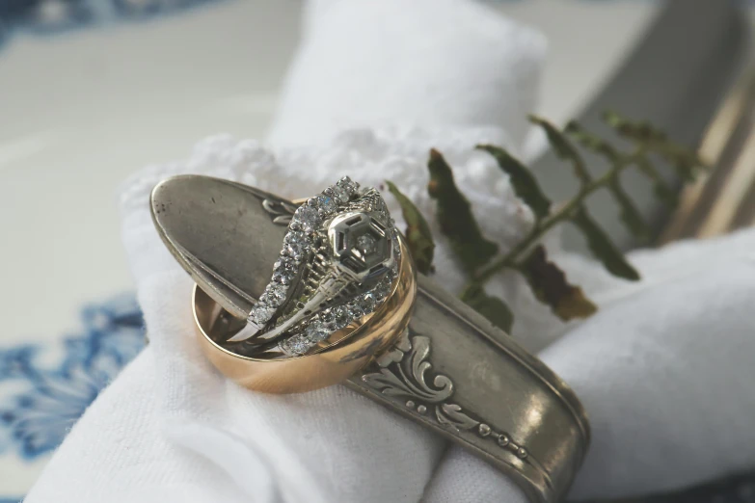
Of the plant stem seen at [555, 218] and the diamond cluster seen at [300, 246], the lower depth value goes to the diamond cluster.
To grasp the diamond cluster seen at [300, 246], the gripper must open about 0.3 centimeters.
